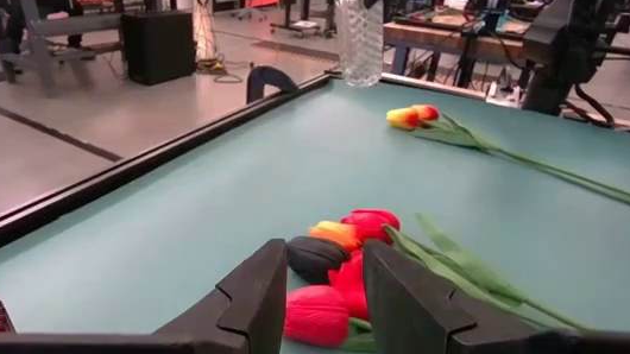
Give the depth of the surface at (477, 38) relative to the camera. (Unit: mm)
Maybe 1552 millimetres.
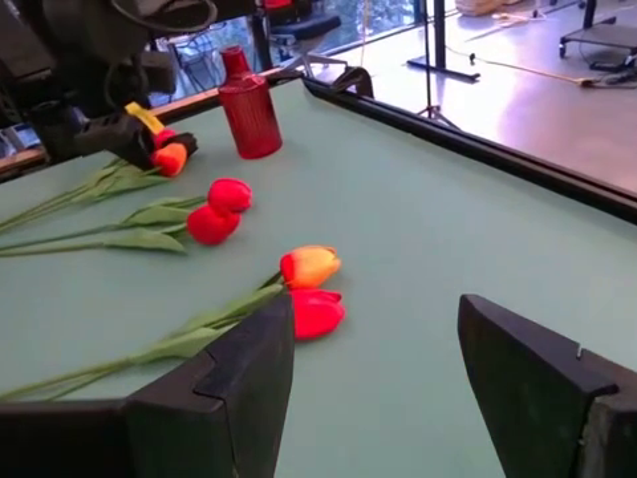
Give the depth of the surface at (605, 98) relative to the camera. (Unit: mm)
Maybe 2422 millimetres.
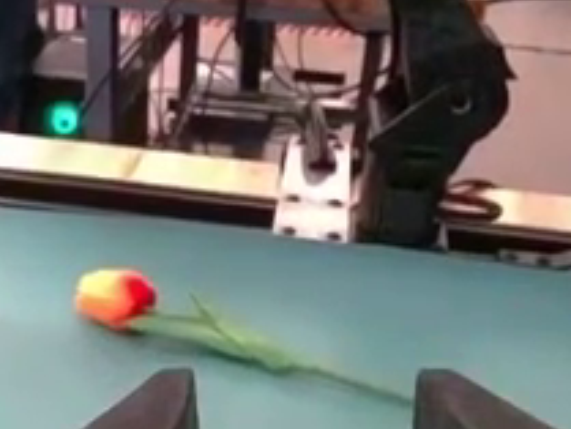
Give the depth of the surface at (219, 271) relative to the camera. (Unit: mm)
Maybe 558 millimetres.
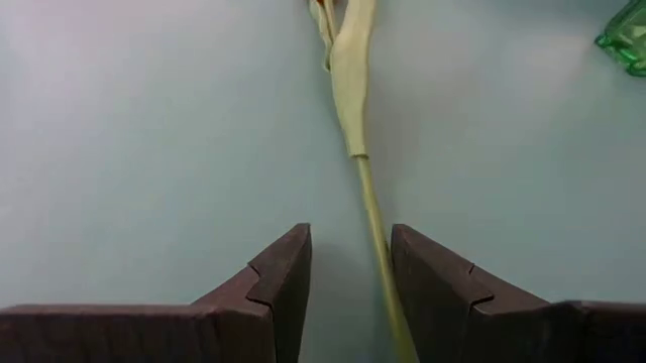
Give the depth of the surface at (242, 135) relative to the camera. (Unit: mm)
Maybe 127 millimetres.
